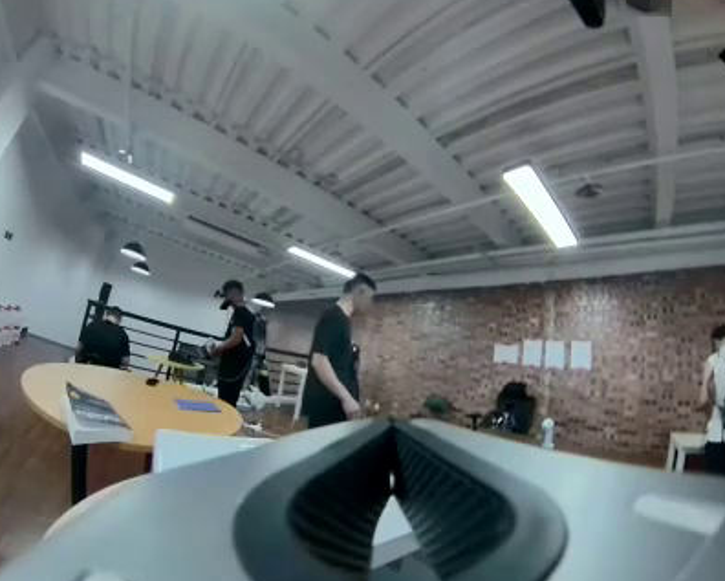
Does pixel (x=473, y=151) sit beyond the 1.1 metres mark from the camera?
a: No
b: Yes
-> b
Does pixel (x=277, y=427) sit beyond the 1.6 metres mark from the camera?
a: Yes
b: No
-> a
Does pixel (x=345, y=241) sit beyond the 9 metres mark from the camera?
a: Yes
b: No
-> b
Does pixel (x=464, y=393) sit beyond the 2.3 metres mark from the camera?
a: Yes
b: No
-> a
Does pixel (x=497, y=246) sit beyond the 1.7 metres mark from the camera?
a: No
b: Yes
-> b
Does pixel (x=504, y=184) sit beyond the 1 metre mark from the camera?
a: No
b: Yes
-> b
what depth is pixel (x=570, y=427) at
a: 2.09 metres
b: 0.98 metres
c: 0.22 metres
d: 0.46 metres
-> a
Can you estimate how far pixel (x=277, y=427) is from pixel (x=464, y=393)?
a: 3.40 metres
b: 2.27 metres
-> b
